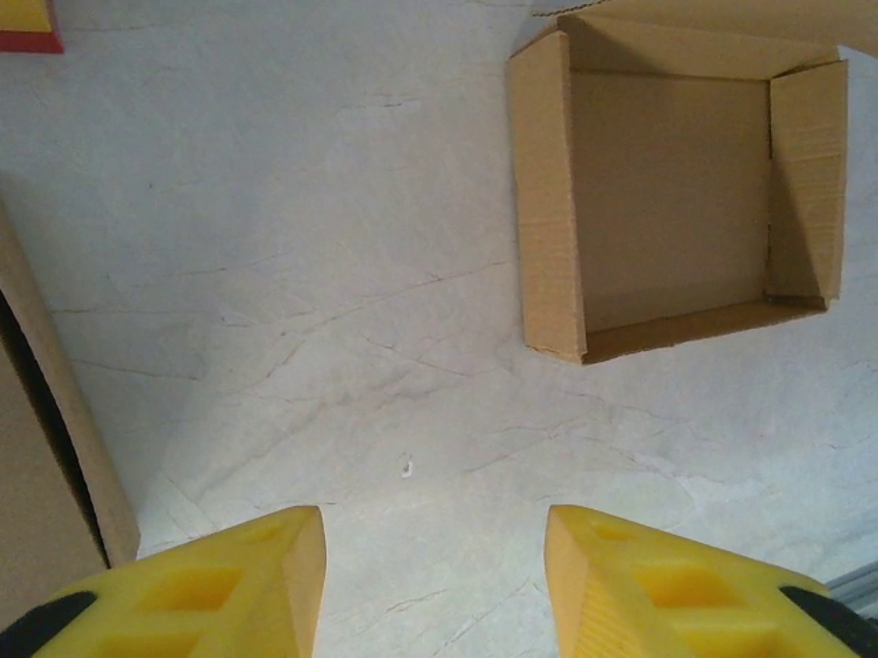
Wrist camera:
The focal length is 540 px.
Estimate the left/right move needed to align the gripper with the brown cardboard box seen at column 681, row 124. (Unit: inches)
5.6 in right
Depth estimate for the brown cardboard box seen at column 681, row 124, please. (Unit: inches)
12.0 in
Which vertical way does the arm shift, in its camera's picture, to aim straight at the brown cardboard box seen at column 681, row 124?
up
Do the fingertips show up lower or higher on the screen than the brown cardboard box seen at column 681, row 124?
lower
